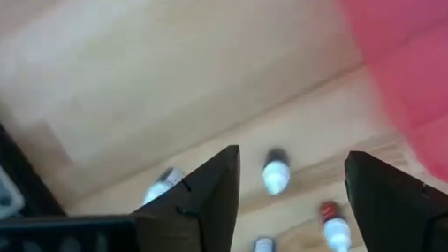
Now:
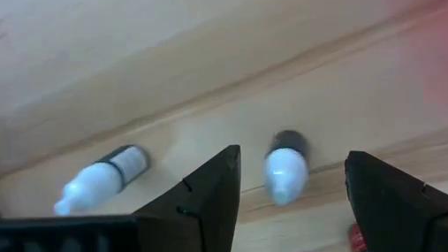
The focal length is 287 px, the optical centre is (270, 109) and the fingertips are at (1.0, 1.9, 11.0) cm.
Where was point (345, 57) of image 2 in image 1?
[306, 102]
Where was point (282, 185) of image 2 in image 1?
[274, 184]
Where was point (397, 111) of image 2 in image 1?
[338, 131]
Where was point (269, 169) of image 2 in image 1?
[265, 175]
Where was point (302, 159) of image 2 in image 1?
[286, 166]
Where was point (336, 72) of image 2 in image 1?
[301, 111]
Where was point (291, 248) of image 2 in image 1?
[283, 225]
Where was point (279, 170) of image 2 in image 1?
[272, 175]
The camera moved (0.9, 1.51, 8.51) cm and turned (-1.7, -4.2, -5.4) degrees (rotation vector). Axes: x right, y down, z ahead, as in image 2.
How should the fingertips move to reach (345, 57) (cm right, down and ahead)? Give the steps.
In image 1: (306, 102)
Lens distortion: small
With the camera's turn undone = (306, 102) rotated by (1.7, 4.2, 5.4) degrees = (329, 98)
Parallax in y = 98 - 57 = 41 px
Pixels from centre = 98 - 109 = -11 px
Depth = (focal length * move down - pixels from centre * move ahead) / parallax = (287 * 1.51 - (-11) * 8.51) / 41 = (433.37 - (-93.61)) / 41 = 526.98 / 41 = 12.9 cm
Right of the camera = (x - centre x) * depth / focal length = (345 - 270) * 12.9 / 287 = 3.4 cm
Down from the camera = (y - centre y) * depth / focal length = (57 - 109) * 12.9 / 287 = -2.3 cm
Offset = (right, down, depth) - fingertips = (3.4, -2.3, 12.9) - (1.0, 1.9, 11.0) = (2.4, -4.2, 1.9) cm
Between the fingers? no
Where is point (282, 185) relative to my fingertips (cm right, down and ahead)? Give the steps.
In image 1: (274, 184)
Lens distortion: small
With the camera's turn undone = (274, 184) rotated by (1.7, 4.2, 5.4) degrees = (288, 176)
Parallax in y = 176 - 185 = -9 px, too small to triangulate
Estimated depth: about 11.1 cm
Right of the camera = (x - centre x) * depth / focal length = (282 - 270) * 11.1 / 287 = 0.5 cm
Down from the camera = (y - centre y) * depth / focal length = (185 - 109) * 11.1 / 287 = 2.9 cm
Offset = (right, down, depth) - fingertips = (0.5, 2.9, 11.1) - (1.0, 1.9, 11.0) = (-0.5, 1.0, 0.1) cm
Between the fingers? maybe
